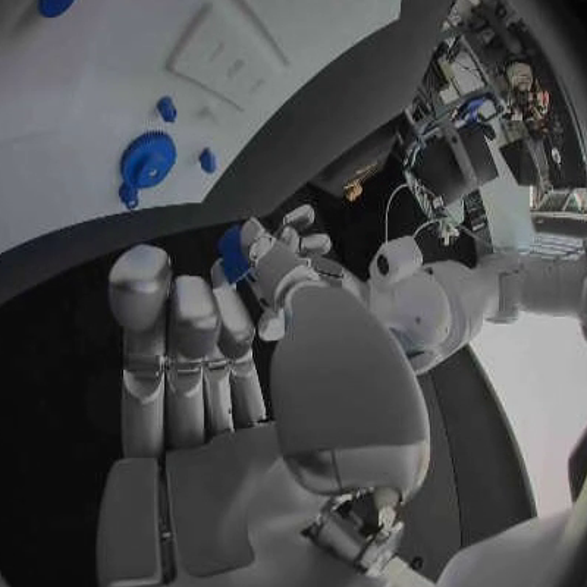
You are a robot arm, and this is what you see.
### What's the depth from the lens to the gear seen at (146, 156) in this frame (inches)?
It's 5.3 inches away.

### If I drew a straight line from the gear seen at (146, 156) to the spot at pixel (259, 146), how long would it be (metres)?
Straight line: 0.196 metres.

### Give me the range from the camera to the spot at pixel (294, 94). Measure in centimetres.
About 22.4 centimetres from the camera.

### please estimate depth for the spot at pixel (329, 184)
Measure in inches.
Looks like 53.1 inches.

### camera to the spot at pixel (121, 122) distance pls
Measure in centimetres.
9.7 centimetres from the camera.

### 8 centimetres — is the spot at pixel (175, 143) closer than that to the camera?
No.

